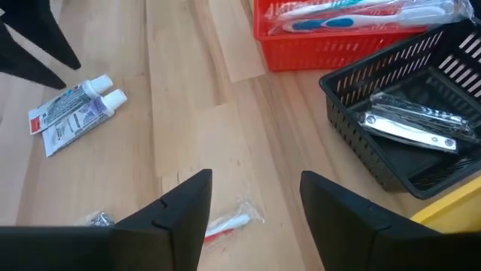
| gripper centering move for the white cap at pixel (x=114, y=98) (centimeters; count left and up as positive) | (14.5, 0.2) |
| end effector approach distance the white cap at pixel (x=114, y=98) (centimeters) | 16.5 |
